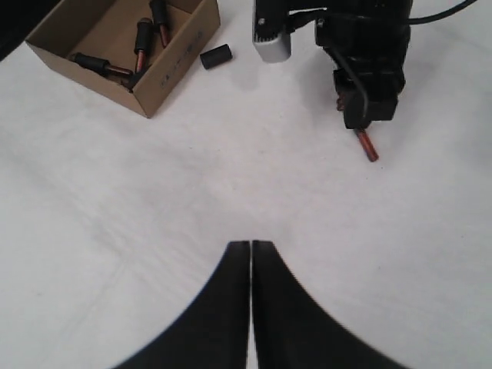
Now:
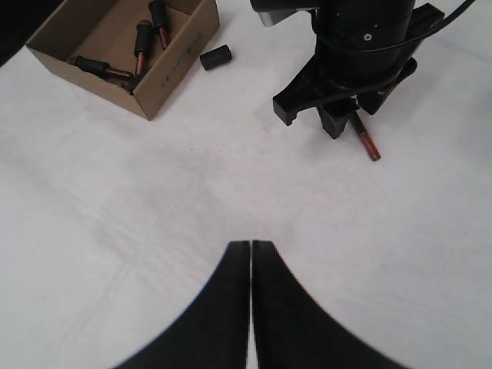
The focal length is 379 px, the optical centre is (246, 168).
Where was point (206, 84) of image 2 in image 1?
[206, 83]
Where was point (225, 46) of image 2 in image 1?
[226, 45]
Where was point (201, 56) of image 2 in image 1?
[201, 55]
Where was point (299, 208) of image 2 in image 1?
[298, 209]
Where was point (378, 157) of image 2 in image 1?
[376, 158]
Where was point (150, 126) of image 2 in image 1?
[149, 124]
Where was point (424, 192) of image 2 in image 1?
[423, 194]
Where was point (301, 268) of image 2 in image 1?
[299, 269]
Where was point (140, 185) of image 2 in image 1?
[138, 183]
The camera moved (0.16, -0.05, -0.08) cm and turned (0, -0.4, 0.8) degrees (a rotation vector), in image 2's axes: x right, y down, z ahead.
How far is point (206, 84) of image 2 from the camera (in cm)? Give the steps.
Match in image 1: (206, 83)
Lens distortion: small
Without the rotation = (206, 83) rotated by (0, 0.4, -0.8) degrees = (207, 84)
Parallax in x = 207 − 206 = 1 px, too small to triangulate
Depth ≈ 42.7 cm
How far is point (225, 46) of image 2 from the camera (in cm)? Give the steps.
Match in image 1: (226, 45)
Lens distortion: small
Without the rotation = (226, 45) rotated by (0, 0.4, -0.8) degrees = (227, 45)
Parallax in x = 227 − 225 = 2 px, too small to triangulate
Depth ≈ 42.6 cm
